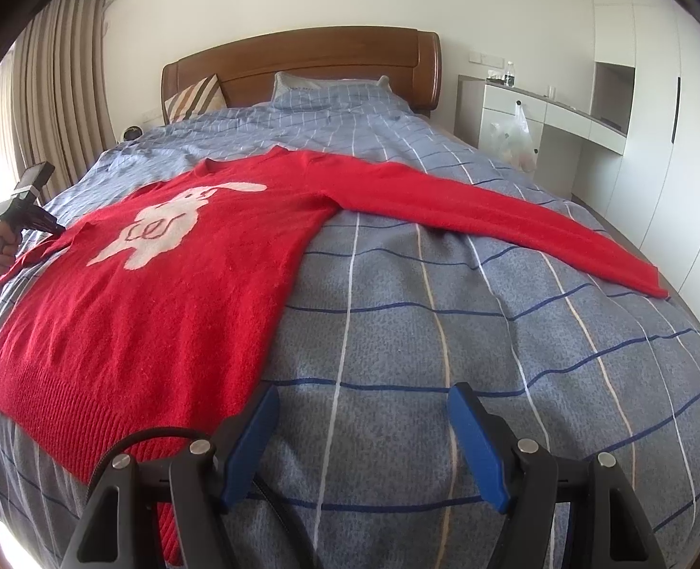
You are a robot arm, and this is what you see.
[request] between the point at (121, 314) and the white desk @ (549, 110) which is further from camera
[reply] the white desk @ (549, 110)
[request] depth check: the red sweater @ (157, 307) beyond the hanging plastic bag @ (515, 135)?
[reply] nope
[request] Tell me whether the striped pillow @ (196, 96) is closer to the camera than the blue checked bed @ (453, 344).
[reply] nope
